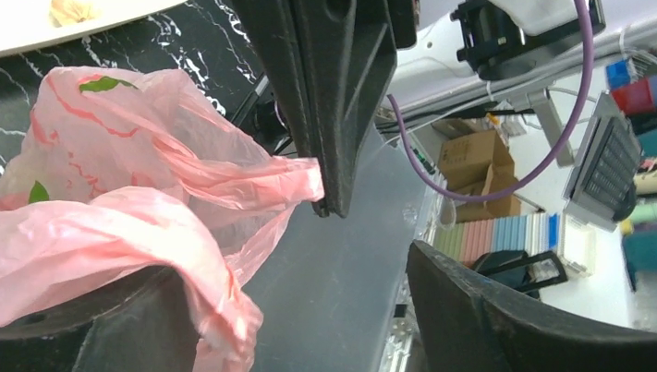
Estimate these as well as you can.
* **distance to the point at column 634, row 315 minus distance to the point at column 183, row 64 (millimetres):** 1652
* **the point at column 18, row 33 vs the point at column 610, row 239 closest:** point at column 18, row 33
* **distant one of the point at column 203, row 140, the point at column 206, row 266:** point at column 203, row 140
